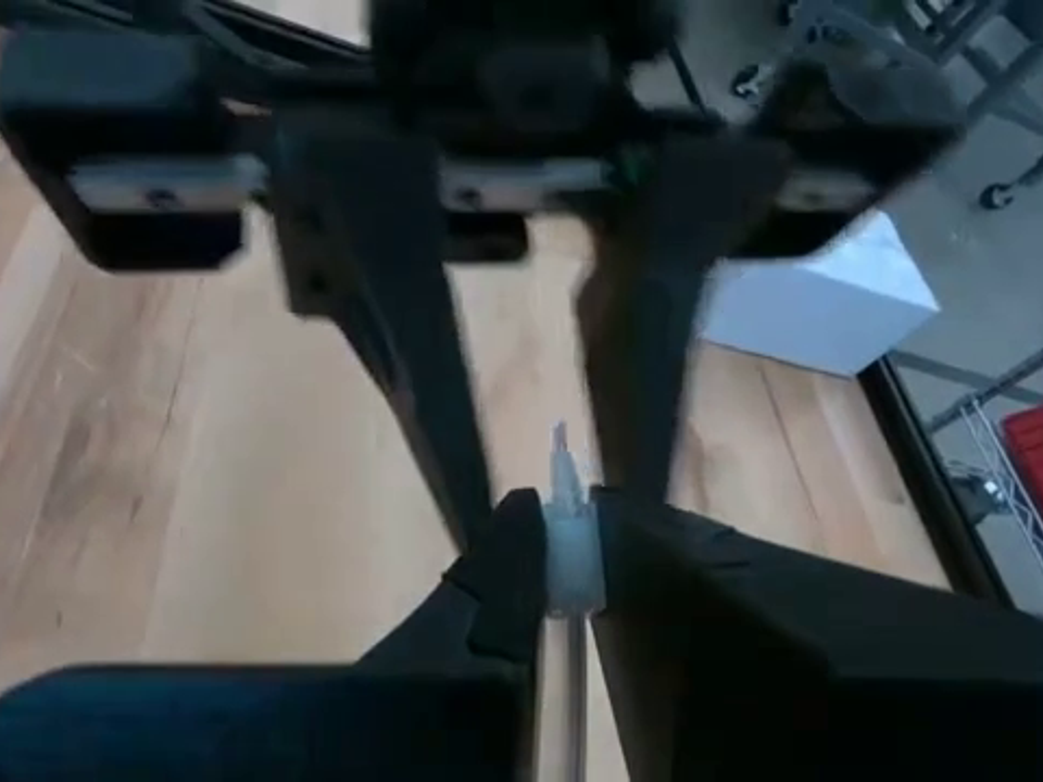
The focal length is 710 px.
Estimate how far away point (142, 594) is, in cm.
25.2
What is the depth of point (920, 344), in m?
2.233
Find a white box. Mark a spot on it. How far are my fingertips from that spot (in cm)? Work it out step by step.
Where the fingertips would meet: pixel (552, 514), depth ≈ 10.9 cm
White box: pixel (820, 311), depth ≈ 45.8 cm
Ahead = object depth − fingertip depth = 45.8 − 10.9 = 34.9 cm
Right of the fingertips ≈ 20.9 cm
Down from the fingertips ≈ -7.3 cm
Distance = √(ahead² + right² + down²) = √(34.9² + 20.9² + (-7.3)²) = 41.3 cm
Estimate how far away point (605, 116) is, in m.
0.143
